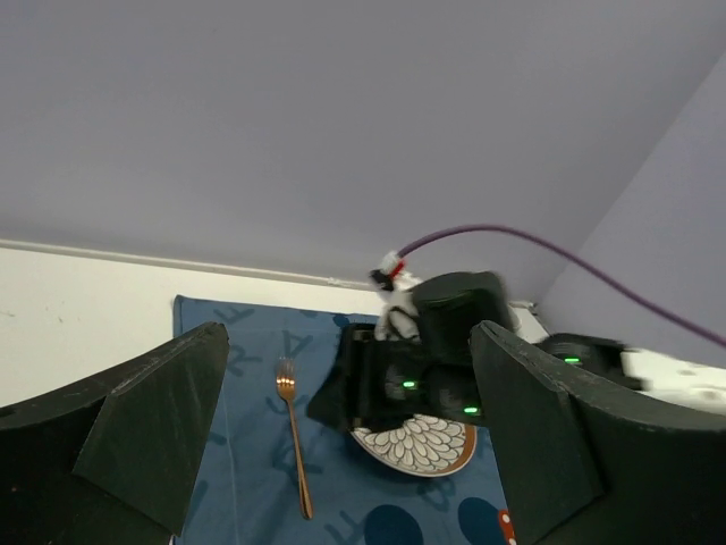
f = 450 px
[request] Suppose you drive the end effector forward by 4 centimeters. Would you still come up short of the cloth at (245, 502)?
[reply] no
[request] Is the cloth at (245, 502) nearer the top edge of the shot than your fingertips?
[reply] no
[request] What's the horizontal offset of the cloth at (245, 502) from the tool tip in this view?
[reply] left by 117 millimeters
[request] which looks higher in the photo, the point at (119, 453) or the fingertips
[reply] the fingertips
